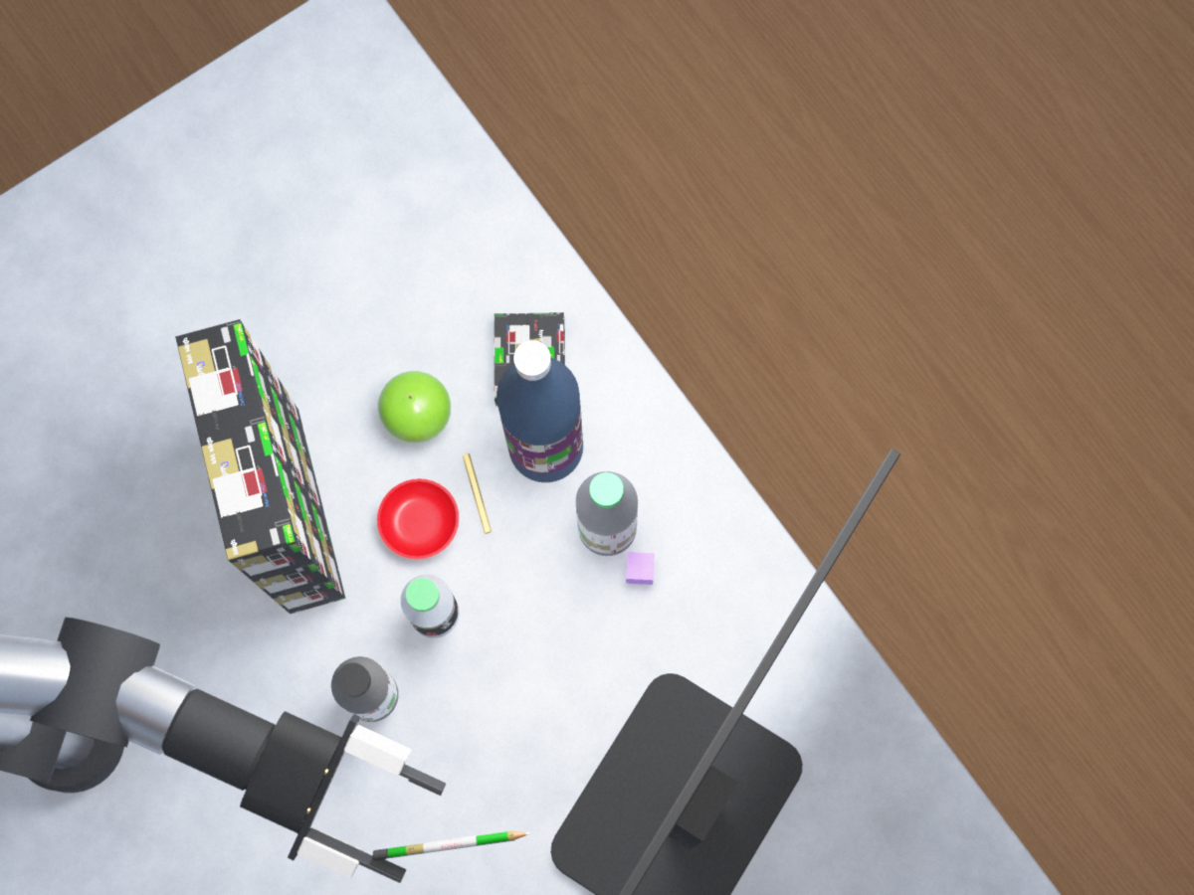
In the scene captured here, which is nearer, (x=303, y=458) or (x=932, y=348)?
(x=303, y=458)

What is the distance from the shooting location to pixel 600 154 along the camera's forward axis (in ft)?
8.926

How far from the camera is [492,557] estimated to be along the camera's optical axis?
1752 millimetres

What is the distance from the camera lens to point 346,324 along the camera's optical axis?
5.953ft

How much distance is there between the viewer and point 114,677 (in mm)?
1342

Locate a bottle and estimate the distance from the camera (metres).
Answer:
(430, 606), 1.624 metres

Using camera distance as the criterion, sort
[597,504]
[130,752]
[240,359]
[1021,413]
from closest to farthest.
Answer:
[240,359], [597,504], [130,752], [1021,413]

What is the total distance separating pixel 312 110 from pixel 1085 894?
4.900 ft

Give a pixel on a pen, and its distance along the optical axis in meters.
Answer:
(448, 844), 1.369 meters

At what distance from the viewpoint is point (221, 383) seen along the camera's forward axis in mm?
1497

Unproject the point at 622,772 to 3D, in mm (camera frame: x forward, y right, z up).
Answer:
(1689, 24, -311)

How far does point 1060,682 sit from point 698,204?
2.917 ft

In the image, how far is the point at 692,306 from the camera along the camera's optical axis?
8.719 feet

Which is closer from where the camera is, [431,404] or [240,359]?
[240,359]

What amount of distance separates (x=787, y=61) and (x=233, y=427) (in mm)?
1523

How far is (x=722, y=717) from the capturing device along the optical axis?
5.580 feet

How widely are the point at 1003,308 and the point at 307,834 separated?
161.3 cm

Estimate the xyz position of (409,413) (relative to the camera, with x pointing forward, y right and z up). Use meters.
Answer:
(1.722, -0.183, 0.034)

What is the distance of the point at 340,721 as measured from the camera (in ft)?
5.623
